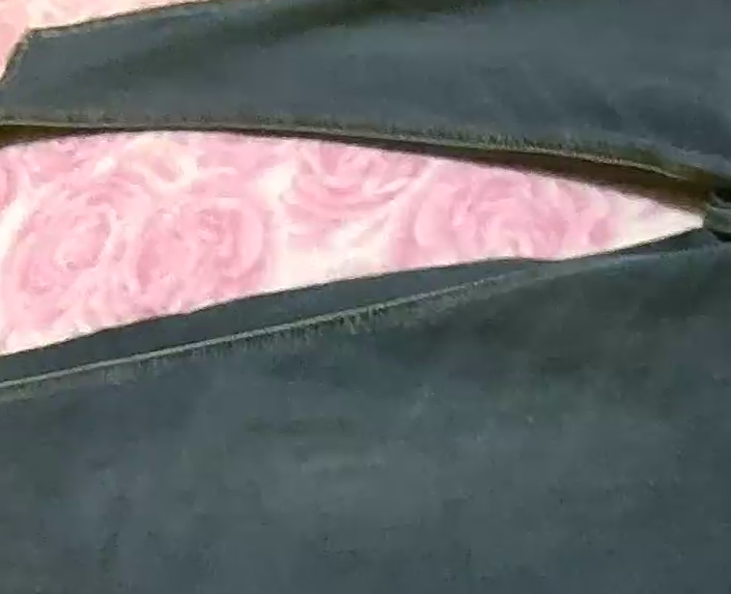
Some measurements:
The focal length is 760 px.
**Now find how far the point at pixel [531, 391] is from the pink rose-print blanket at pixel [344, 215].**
Around 0.164 metres.

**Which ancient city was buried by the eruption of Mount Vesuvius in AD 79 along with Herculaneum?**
Pompeii

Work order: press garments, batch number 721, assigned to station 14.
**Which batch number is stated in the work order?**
Batch number 721

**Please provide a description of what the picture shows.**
Dark blue-grey cloth with stitched edges lies over a pink and white rose-patterned fabric, which shows through a tapering gap.

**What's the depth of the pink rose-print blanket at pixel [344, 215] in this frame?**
0.459 metres from the camera.

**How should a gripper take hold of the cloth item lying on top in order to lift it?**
Pinch an edge gently and lift slowly.

